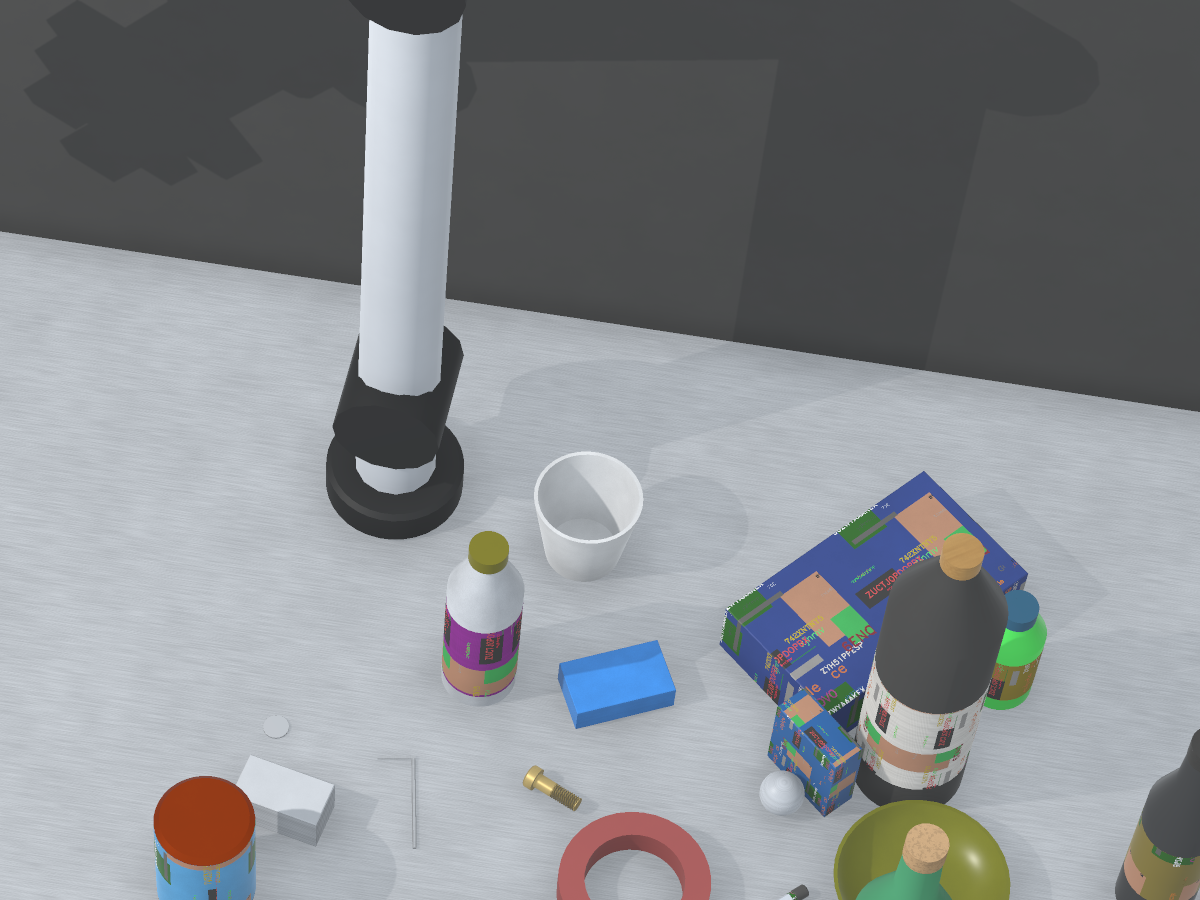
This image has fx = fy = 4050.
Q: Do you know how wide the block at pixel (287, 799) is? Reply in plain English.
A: Probably around 0.05 metres.
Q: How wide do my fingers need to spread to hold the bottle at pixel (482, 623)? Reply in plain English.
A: I'd estimate 0.06 metres.
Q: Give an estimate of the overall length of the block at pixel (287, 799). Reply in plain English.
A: Looks like 0.07 metres.
